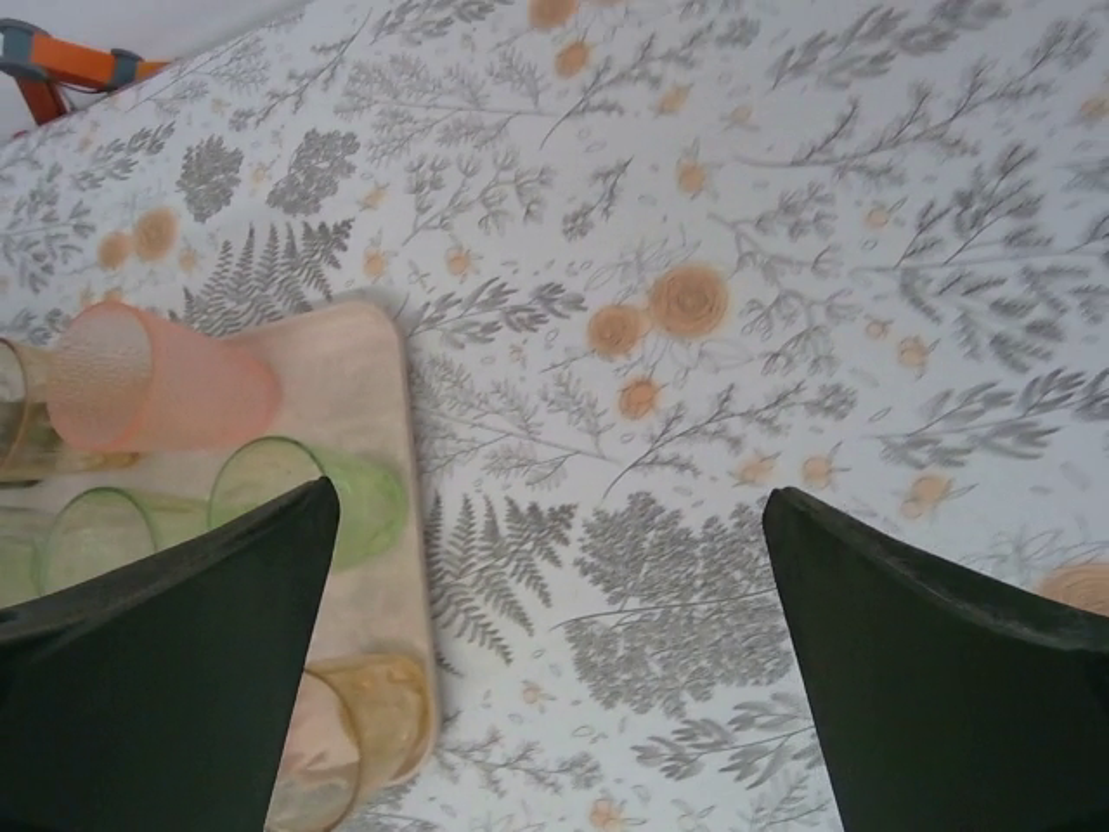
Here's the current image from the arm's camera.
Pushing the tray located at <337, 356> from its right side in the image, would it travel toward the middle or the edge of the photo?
the edge

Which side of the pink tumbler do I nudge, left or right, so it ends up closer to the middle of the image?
left

